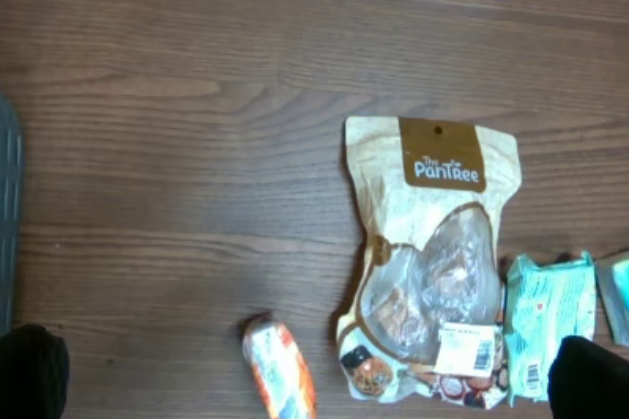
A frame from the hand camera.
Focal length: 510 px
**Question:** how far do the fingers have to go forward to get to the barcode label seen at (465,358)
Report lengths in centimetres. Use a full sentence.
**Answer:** The along-axis distance from the fingertips to the barcode label seen at (465,358) works out to 21.9 cm.

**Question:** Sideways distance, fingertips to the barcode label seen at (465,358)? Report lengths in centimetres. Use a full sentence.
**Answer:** The horizontal offset in the image from the tool tip to the barcode label seen at (465,358) is 12.4 cm right.

